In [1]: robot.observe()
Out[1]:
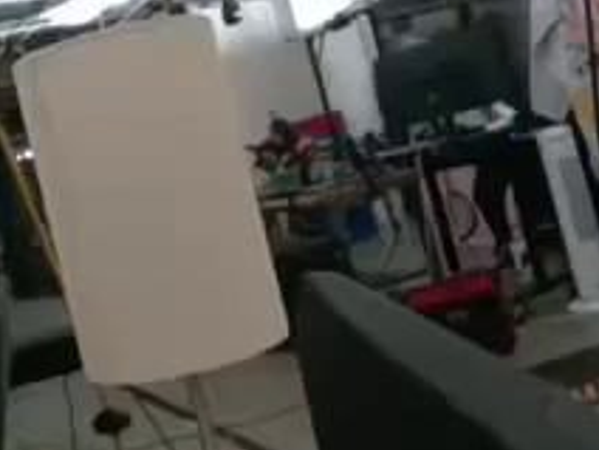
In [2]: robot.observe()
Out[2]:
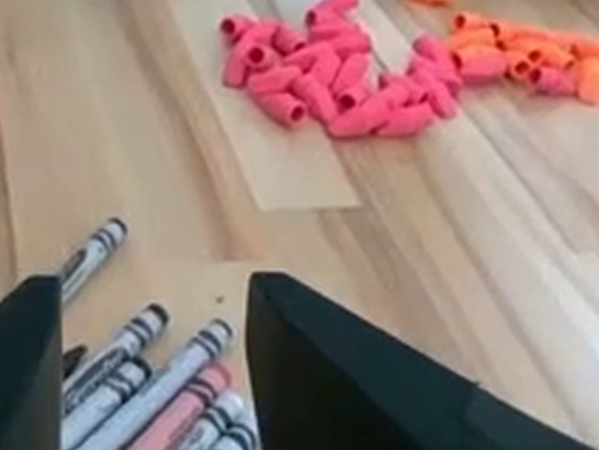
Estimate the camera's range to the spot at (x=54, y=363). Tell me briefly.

About 9 cm from the camera.

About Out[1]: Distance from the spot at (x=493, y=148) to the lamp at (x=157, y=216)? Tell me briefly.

My estimate is 445 cm.

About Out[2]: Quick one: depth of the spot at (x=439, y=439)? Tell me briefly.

Depth: 7 cm.

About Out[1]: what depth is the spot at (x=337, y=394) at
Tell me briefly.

10 cm, roughly.

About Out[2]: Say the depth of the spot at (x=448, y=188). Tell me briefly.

About 39 cm from the camera.

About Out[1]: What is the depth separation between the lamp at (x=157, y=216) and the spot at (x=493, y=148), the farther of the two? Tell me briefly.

The gap is 431 cm.

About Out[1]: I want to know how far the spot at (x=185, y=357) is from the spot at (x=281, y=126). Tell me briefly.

Around 467 cm.

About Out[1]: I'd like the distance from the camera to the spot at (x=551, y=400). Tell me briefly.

The spot at (x=551, y=400) sits about 8 cm away.

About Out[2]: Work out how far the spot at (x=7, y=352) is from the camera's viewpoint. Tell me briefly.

Somewhere near 8 cm.

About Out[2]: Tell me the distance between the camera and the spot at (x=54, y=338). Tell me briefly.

Estimated at 9 cm.

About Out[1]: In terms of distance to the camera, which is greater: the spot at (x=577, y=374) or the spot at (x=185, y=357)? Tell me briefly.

Looks like the spot at (x=577, y=374).

